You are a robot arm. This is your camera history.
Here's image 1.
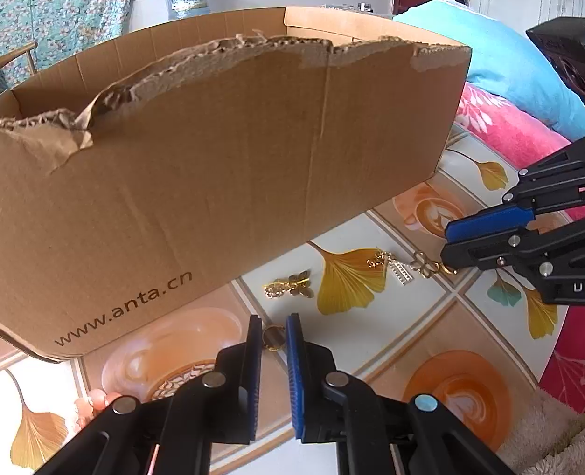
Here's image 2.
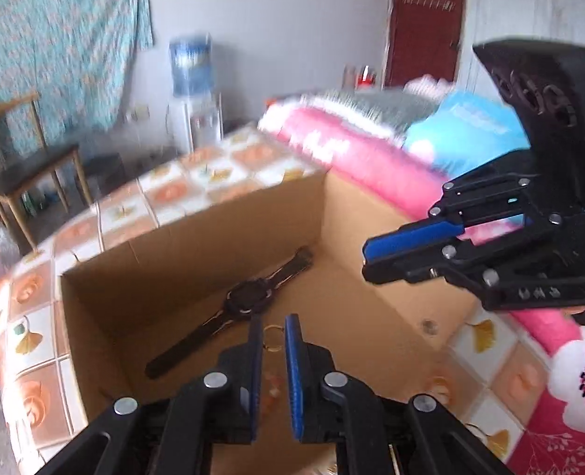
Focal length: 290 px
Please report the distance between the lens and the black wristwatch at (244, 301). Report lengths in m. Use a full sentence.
In camera coordinates, the black wristwatch at (244, 301) has a depth of 0.283 m.
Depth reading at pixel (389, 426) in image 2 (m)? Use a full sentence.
The distance between the lens and pixel (389, 426) in image 2 is 0.063 m.
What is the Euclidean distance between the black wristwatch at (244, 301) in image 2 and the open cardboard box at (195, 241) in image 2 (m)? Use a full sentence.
The direct distance between the black wristwatch at (244, 301) in image 2 and the open cardboard box at (195, 241) in image 2 works out to 0.081 m.
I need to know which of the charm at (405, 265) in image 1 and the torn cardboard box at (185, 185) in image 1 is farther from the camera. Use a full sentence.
Of the charm at (405, 265) in image 1 and the torn cardboard box at (185, 185) in image 1, the more distant from the viewpoint is the charm.
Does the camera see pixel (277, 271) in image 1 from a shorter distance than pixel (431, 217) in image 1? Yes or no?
yes
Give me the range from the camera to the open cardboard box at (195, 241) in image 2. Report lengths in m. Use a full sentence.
The camera is separated from the open cardboard box at (195, 241) in image 2 by 0.248 m.
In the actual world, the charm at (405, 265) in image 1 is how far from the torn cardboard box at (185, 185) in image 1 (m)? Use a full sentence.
distance from the charm at (405, 265) in image 1 to the torn cardboard box at (185, 185) in image 1 is roughly 0.120 m
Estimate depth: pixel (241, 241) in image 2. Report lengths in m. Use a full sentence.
The depth at pixel (241, 241) in image 2 is 0.282 m.
